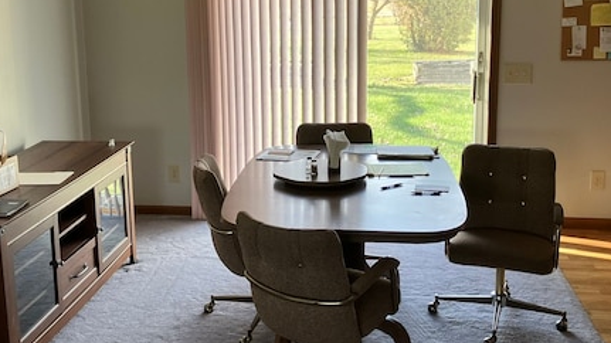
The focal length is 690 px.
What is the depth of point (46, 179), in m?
3.19
